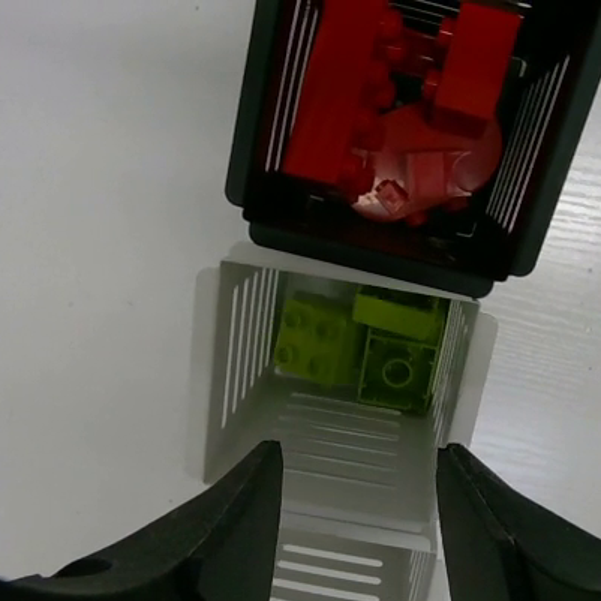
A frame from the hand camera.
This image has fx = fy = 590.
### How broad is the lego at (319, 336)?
Around 36 millimeters across.

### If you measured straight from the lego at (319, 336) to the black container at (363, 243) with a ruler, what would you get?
Estimated: 101 millimeters.

